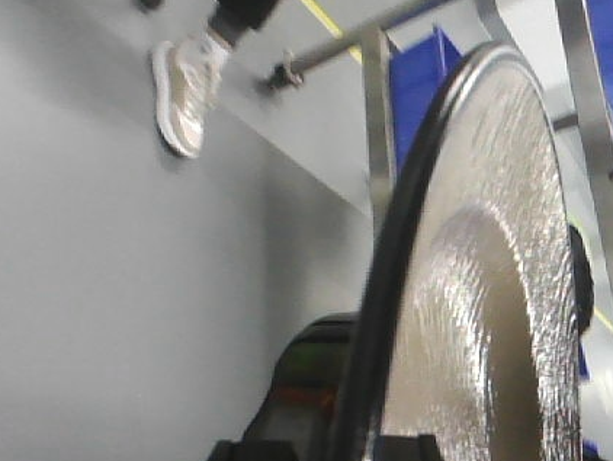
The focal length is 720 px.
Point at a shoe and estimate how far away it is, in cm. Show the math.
Position in the image: (188, 77)
Opposite edges: (183, 41), (193, 157)
Size in pixels = √((193 - 183)² + (157 - 41)²) = 116 px
Physical size ≈ 25.6 cm
Distance = focal length × physical size / size in pixels = 720 × 25.6 / 116 = 158.9 cm
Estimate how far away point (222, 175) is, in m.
1.864
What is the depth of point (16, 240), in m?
1.194
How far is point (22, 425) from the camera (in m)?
1.130
